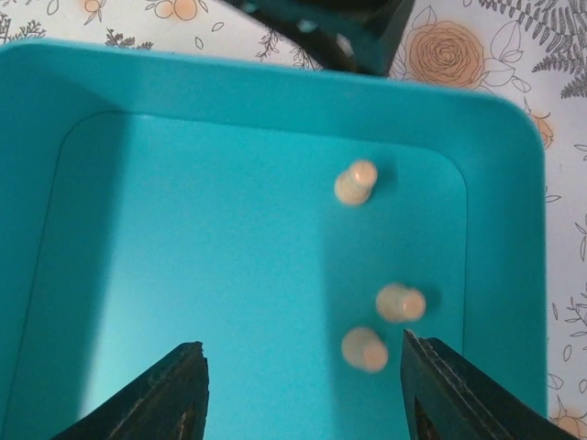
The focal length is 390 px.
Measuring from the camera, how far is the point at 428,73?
0.192 meters

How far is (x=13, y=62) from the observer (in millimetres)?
135

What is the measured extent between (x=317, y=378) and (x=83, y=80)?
0.152m

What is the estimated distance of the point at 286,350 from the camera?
16.6 cm

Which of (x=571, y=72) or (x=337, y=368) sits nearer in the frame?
(x=337, y=368)

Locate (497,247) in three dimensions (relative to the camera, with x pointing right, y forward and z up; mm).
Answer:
(82, 154, -11)

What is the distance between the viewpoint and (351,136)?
0.179 m

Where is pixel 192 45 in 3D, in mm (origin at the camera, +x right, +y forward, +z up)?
(-48, 189, 83)

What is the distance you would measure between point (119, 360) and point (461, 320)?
0.481 feet

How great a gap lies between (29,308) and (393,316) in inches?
5.96

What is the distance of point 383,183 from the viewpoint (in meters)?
0.180

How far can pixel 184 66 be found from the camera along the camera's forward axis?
0.450ft

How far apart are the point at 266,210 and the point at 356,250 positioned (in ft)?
0.143

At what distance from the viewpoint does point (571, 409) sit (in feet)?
0.552

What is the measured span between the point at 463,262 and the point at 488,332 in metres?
0.033

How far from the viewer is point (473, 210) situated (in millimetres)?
174

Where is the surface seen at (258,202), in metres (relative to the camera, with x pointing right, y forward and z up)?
(-0.015, 0.175, 0.008)

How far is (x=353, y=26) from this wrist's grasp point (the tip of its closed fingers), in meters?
0.080

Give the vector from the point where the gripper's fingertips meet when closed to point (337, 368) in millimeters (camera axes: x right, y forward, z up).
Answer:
(14, 71, -28)

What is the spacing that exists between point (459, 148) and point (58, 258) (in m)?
0.181

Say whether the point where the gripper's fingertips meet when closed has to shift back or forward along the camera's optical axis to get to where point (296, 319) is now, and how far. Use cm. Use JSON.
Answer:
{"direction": "forward", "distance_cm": 7.3}

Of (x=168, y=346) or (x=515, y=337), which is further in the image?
(x=168, y=346)

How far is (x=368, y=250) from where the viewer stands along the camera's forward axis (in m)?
0.174

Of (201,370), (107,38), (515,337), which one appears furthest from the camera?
(107,38)

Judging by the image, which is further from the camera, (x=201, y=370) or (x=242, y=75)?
(x=242, y=75)

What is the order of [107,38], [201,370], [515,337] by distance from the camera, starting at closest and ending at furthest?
[201,370]
[515,337]
[107,38]

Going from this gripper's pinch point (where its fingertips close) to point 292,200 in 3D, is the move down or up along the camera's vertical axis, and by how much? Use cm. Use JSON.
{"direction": "up", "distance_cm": 4.4}
